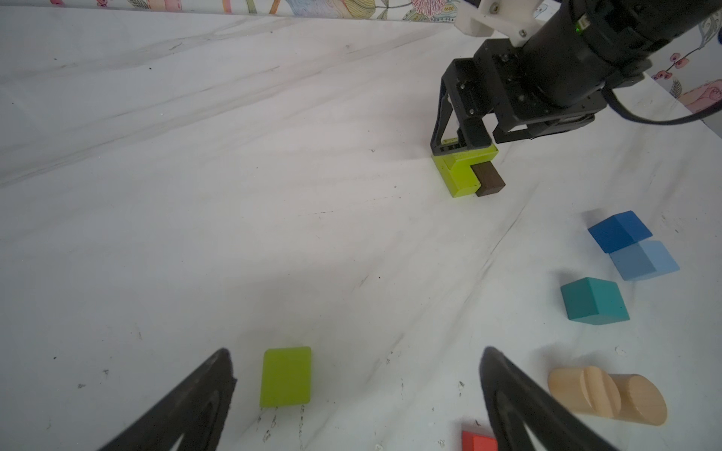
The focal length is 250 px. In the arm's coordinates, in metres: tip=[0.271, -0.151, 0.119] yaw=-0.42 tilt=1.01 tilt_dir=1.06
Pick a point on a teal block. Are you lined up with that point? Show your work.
Teal block: pixel (592, 296)
Spot straight below the gripper: (334, 373)
Offset right in the image ~ 0.219 m
Offset up in the image ~ 0.051 m
Image right, in the arm's axes = (cos(yaw), sin(yaw)) = (cos(-0.42), sin(-0.42)) = (0.913, -0.408)
Image up, in the arm's axes = (-sin(yaw), cos(yaw)) = (0.408, 0.913)
Move = offset right * image right + offset up * image up = 0.219 * (0.913, -0.408) + 0.051 * (0.408, 0.913) = (0.221, -0.043) m
Goal = tip + move = (0.271, -0.151) + (0.221, -0.043) = (0.492, -0.194) m
Distance to move = sqrt(0.221**2 + (-0.043)**2) = 0.225 m
Lined up (within 0.02 m)? 0.225 >= 0.02, so no
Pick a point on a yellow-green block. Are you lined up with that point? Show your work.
Yellow-green block: pixel (287, 363)
Spot straight below the gripper: (334, 373)
Offset right in the image ~ -0.032 m
Offset up in the image ~ 0.005 m
Image right, in the arm's axes = (cos(yaw), sin(yaw)) = (cos(-0.42), sin(-0.42)) = (0.913, -0.408)
Image up, in the arm's axes = (-sin(yaw), cos(yaw)) = (0.408, 0.913)
Move = offset right * image right + offset up * image up = -0.032 * (0.913, -0.408) + 0.005 * (0.408, 0.913) = (-0.027, 0.018) m
Goal = tip + move = (0.271, -0.151) + (-0.027, 0.018) = (0.244, -0.133) m
Distance to move = sqrt((-0.027)**2 + 0.018**2) = 0.032 m
Lined up (within 0.02 m)? 0.032 >= 0.02, so no
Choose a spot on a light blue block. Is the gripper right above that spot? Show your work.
Light blue block: pixel (645, 260)
Spot straight below the gripper: (334, 373)
Offset right in the image ~ 0.300 m
Offset up in the image ~ 0.086 m
Image right, in the arm's axes = (cos(yaw), sin(yaw)) = (cos(-0.42), sin(-0.42)) = (0.913, -0.408)
Image up, in the arm's axes = (-sin(yaw), cos(yaw)) = (0.408, 0.913)
Move = offset right * image right + offset up * image up = 0.300 * (0.913, -0.408) + 0.086 * (0.408, 0.913) = (0.309, -0.044) m
Goal = tip + move = (0.271, -0.151) + (0.309, -0.044) = (0.580, -0.195) m
Distance to move = sqrt(0.309**2 + (-0.044)**2) = 0.312 m
Lined up (within 0.02 m)? 0.312 >= 0.02, so no
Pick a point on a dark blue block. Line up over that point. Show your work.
Dark blue block: pixel (620, 230)
Spot straight below the gripper: (334, 373)
Offset right in the image ~ 0.292 m
Offset up in the image ~ 0.117 m
Image right, in the arm's axes = (cos(yaw), sin(yaw)) = (cos(-0.42), sin(-0.42)) = (0.913, -0.408)
Image up, in the arm's axes = (-sin(yaw), cos(yaw)) = (0.408, 0.913)
Move = offset right * image right + offset up * image up = 0.292 * (0.913, -0.408) + 0.117 * (0.408, 0.913) = (0.314, -0.012) m
Goal = tip + move = (0.271, -0.151) + (0.314, -0.012) = (0.585, -0.163) m
Distance to move = sqrt(0.314**2 + (-0.012)**2) = 0.314 m
Lined up before moving (within 0.02 m)? 0.314 >= 0.02, so no
